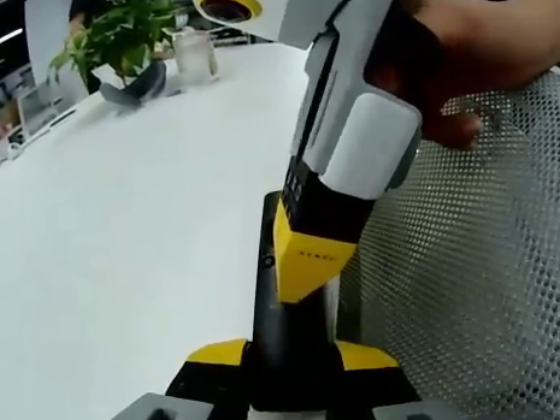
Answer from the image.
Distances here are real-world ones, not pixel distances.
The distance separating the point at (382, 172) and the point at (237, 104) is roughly thirty-seven centimetres.
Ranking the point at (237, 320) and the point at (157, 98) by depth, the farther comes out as the point at (157, 98).
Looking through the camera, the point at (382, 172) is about seven centimetres away.
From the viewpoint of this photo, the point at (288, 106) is thirty-seven centimetres away.
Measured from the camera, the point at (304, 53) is eighty centimetres away.
